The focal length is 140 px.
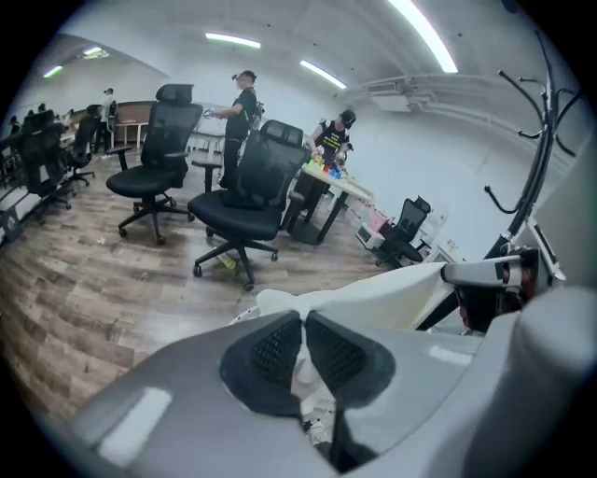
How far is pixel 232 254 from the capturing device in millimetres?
1045

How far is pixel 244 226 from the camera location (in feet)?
2.076

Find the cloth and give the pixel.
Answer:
(393,293)

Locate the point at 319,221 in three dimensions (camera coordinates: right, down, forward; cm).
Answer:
(32.9, -32.6, 223.9)

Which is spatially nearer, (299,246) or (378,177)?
(299,246)

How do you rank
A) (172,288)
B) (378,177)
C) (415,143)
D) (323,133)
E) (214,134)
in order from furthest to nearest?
1. (378,177)
2. (415,143)
3. (323,133)
4. (214,134)
5. (172,288)

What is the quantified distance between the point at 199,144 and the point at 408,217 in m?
5.312

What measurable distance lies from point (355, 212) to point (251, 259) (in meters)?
2.362

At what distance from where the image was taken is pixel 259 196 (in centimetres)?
103.6

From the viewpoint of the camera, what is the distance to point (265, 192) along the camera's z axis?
3.356 feet

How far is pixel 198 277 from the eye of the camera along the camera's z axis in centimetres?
77.3

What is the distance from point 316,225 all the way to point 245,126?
1.623 meters

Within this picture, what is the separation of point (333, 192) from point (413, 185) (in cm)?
230.3

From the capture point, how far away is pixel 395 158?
2.370 m

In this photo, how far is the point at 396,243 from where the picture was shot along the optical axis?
1.649 metres

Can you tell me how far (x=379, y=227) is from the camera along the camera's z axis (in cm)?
203.5

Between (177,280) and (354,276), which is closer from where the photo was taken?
(177,280)

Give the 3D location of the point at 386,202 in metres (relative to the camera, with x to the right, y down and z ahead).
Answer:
(1.816, -0.826, 2.582)
